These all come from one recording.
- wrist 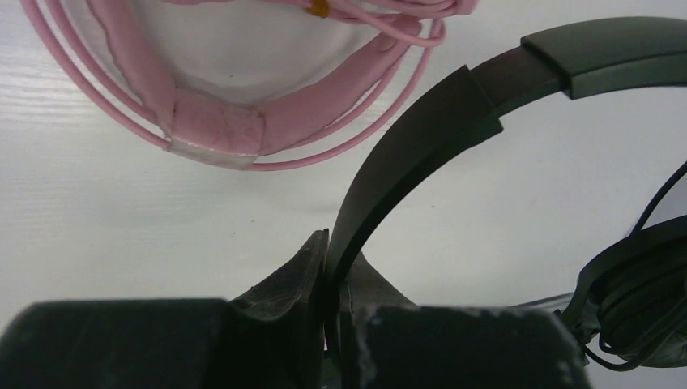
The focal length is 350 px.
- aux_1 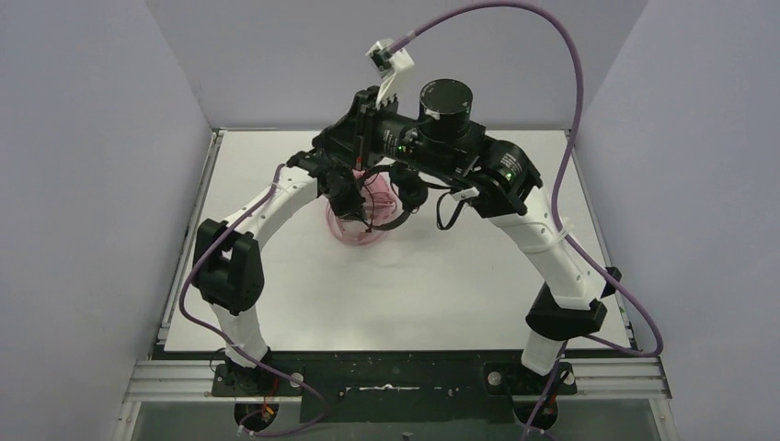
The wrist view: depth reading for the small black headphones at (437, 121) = 75 millimeters
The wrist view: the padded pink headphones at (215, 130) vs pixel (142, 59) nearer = pixel (142, 59)
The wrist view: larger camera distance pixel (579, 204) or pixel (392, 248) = pixel (579, 204)
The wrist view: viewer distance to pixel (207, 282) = 294 millimeters
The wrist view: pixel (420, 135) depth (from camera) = 77 millimeters
